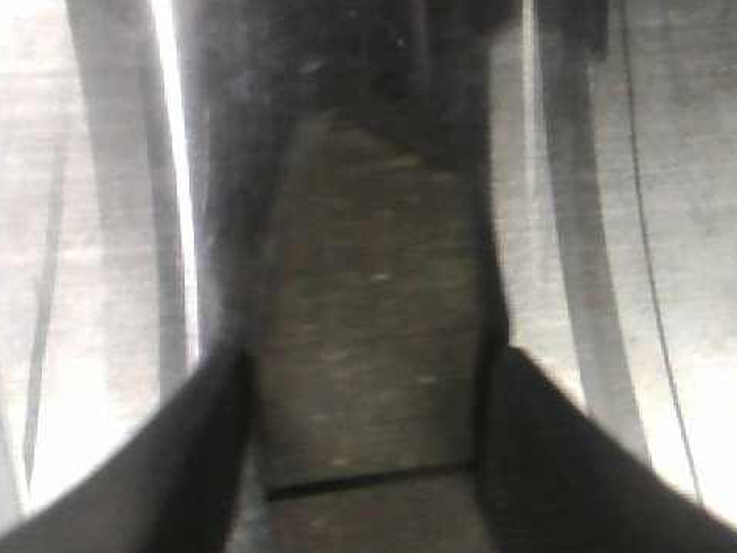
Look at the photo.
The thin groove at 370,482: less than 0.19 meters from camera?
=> yes
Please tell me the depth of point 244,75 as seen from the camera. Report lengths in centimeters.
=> 10.7 centimeters
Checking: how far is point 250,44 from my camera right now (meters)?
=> 0.106 meters
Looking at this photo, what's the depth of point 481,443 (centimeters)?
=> 11.0 centimeters
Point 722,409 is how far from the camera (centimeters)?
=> 12.9 centimeters
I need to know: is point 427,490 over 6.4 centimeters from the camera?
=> yes
